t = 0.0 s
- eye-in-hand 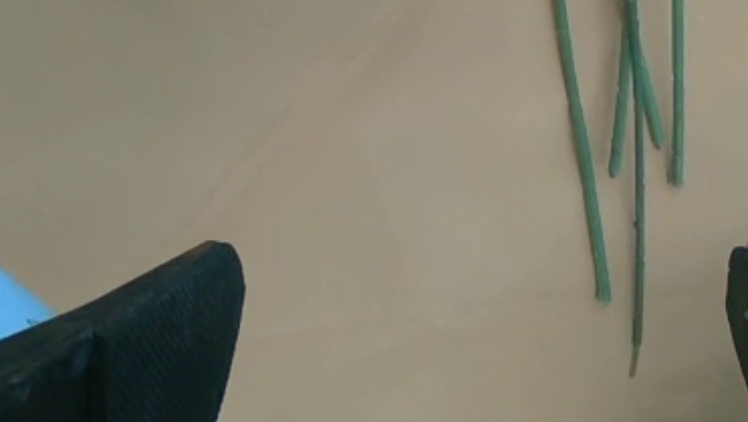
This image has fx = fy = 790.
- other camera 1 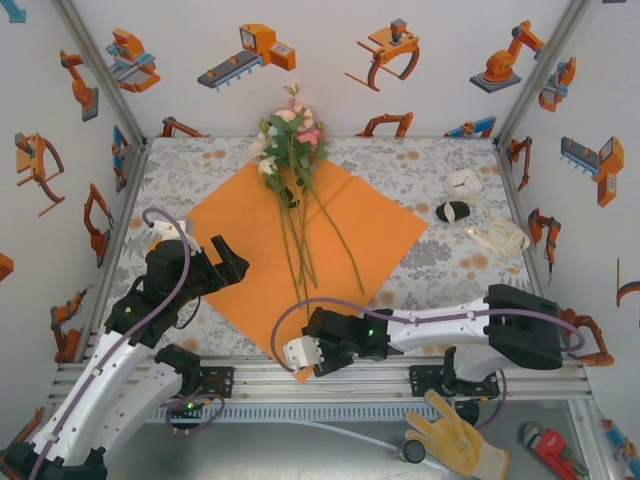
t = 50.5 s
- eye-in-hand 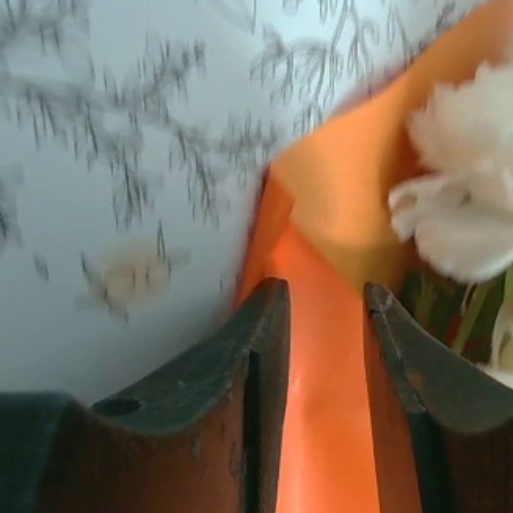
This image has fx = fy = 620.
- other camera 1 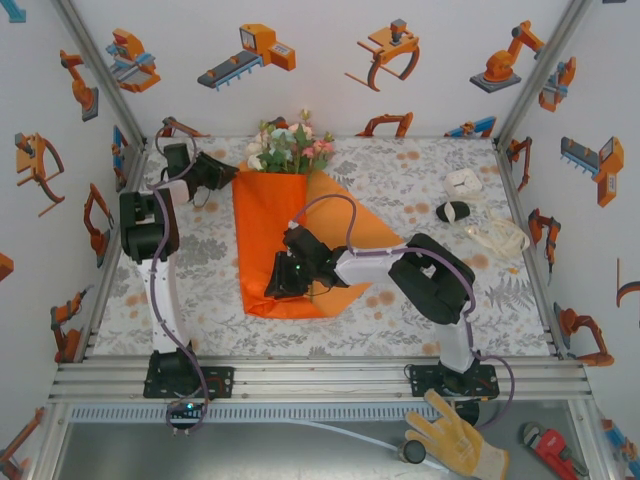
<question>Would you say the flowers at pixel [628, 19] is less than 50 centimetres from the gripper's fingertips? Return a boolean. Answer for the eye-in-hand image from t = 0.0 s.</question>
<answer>True</answer>
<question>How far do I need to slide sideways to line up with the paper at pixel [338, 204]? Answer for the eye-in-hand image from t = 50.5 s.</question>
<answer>Right 0.4 centimetres</answer>
